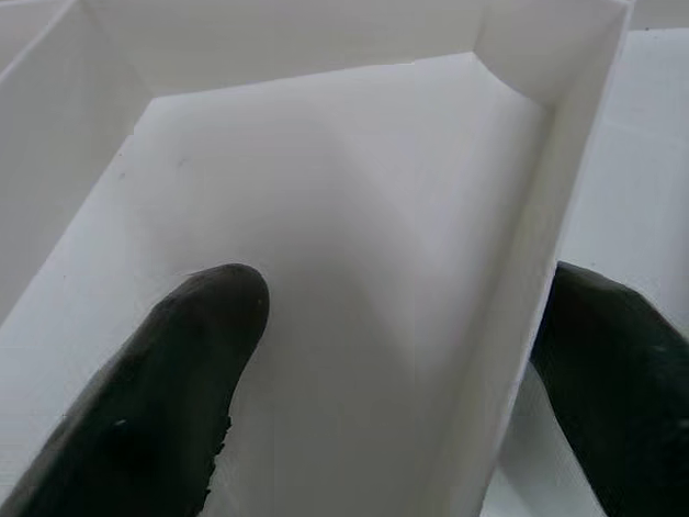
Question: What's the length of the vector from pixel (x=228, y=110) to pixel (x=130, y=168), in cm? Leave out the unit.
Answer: 3.9

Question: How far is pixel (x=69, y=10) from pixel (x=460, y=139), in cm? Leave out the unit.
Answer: 12.3

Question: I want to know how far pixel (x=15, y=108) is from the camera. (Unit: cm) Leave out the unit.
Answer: 12.1

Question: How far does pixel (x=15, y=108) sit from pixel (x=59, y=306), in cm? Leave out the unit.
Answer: 5.5

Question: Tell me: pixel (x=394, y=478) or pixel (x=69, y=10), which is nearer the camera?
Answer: pixel (x=394, y=478)

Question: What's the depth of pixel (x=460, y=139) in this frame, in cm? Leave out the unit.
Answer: 13.5

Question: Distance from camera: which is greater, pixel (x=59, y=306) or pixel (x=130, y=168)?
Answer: pixel (x=130, y=168)

